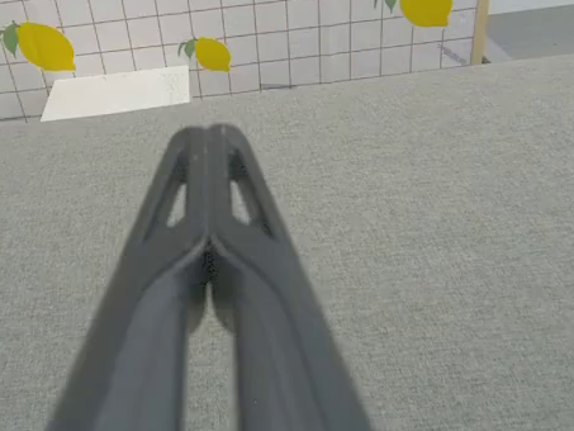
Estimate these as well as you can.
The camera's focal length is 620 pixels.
camera range to point x=556, y=155 - 38 cm.
camera range to point x=498, y=37 - 125 cm.
camera range to point x=573, y=264 - 32 cm.
camera range to point x=417, y=251 - 32 cm.
